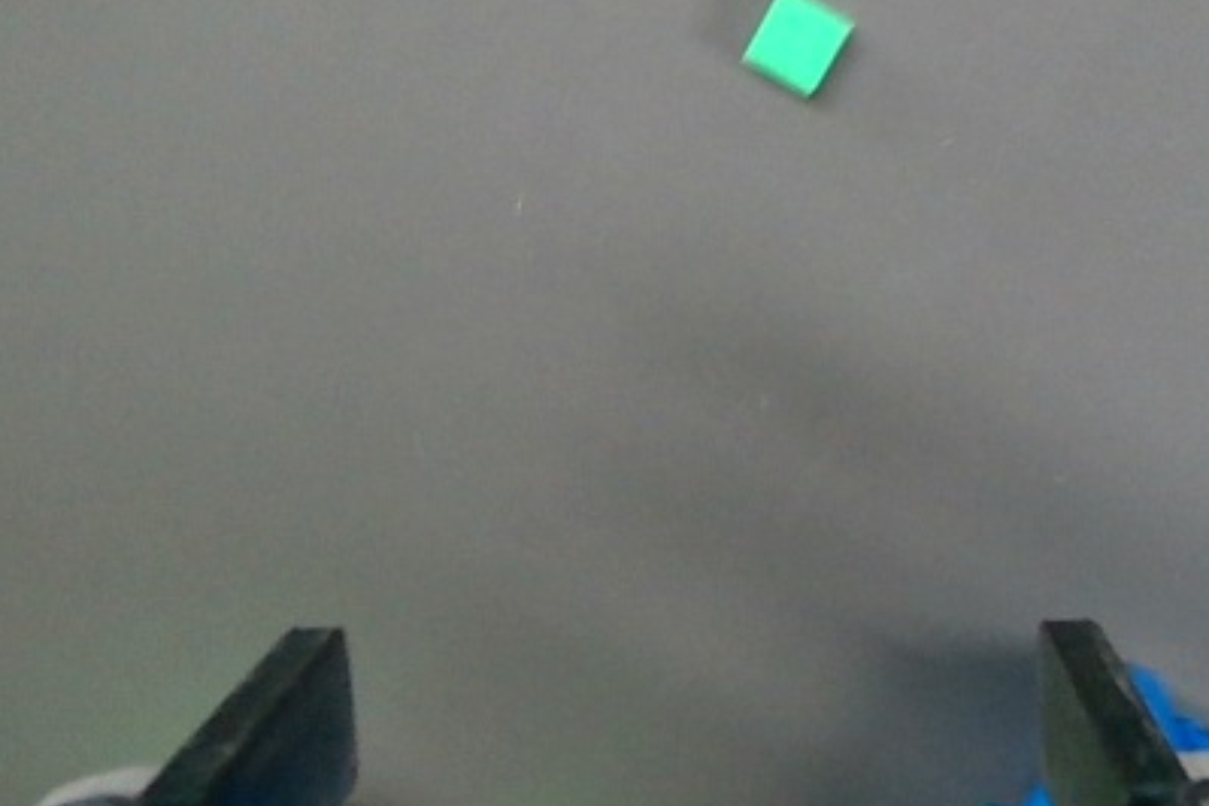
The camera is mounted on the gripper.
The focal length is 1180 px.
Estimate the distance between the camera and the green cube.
0.556 m.
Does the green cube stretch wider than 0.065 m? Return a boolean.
False
